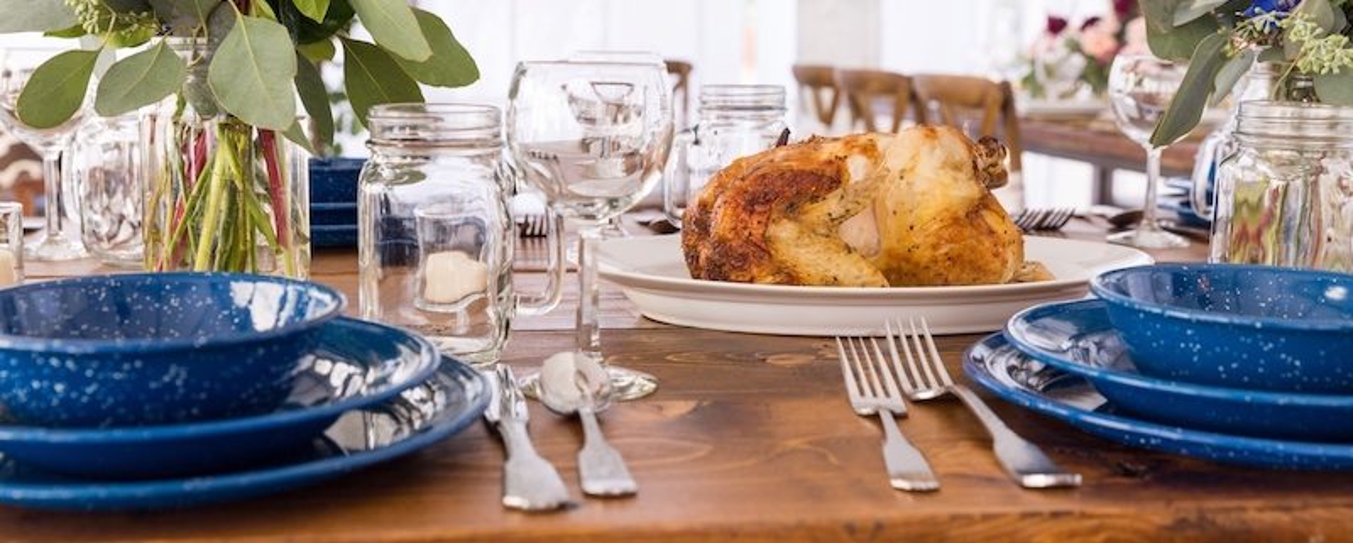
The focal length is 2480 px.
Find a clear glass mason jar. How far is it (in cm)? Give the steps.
Pixel: (442, 229)
Edges: (415, 104), (472, 361)
Size in the image = sqrt((472 - 415)**2 + (361 - 104)**2) = 263 px
Physical size ~ 15.0 cm
Depth = focal length * physical size / size in the image = 2480 * 15.0 / 263 = 141.4 cm
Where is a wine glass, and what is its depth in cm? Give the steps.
Pixel: (592, 159)
Edges: (582, 61), (619, 396)
Size in the image = sqrt((619 - 582)**2 + (396 - 61)**2) = 337 px
Physical size ~ 18.3 cm
Depth = focal length * physical size / size in the image = 2480 * 18.3 / 337 = 134.7 cm
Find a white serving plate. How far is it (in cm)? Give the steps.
Pixel: (841, 307)
Edges: (602, 276), (1150, 261)
Size in the image = sqrt((1150 - 602)**2 + (276 - 261)**2) = 548 px
Physical size ~ 32.9 cm
Depth = focal length * physical size / size in the image = 2480 * 32.9 / 548 = 148.9 cm
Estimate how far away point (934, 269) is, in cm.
151.9
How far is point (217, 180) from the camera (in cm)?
144.0
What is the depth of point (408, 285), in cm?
141.6
